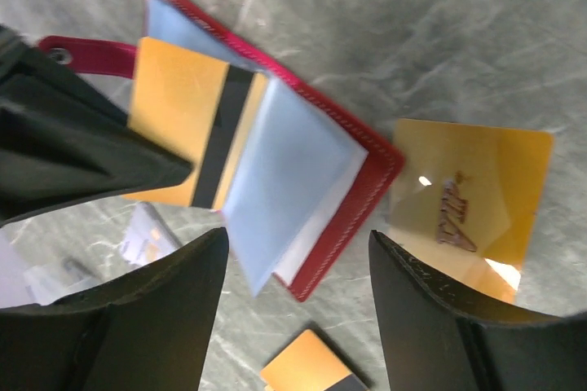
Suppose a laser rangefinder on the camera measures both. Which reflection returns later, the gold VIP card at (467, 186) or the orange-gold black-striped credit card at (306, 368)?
the orange-gold black-striped credit card

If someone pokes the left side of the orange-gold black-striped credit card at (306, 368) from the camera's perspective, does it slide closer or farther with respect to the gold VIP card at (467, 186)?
closer

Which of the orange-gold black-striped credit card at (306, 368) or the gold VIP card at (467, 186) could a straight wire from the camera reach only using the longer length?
the orange-gold black-striped credit card

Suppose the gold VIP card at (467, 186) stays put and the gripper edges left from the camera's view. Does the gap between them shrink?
no

